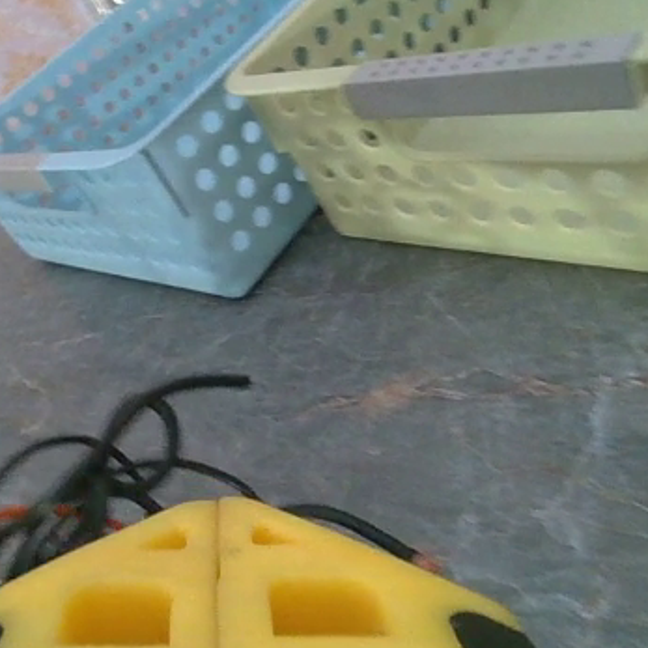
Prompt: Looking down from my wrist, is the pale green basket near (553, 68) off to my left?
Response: no

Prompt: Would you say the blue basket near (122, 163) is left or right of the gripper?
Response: left

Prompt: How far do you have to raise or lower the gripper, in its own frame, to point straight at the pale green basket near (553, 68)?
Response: up by 0.040 meters

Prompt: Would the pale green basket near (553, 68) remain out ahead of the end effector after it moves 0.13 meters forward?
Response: no

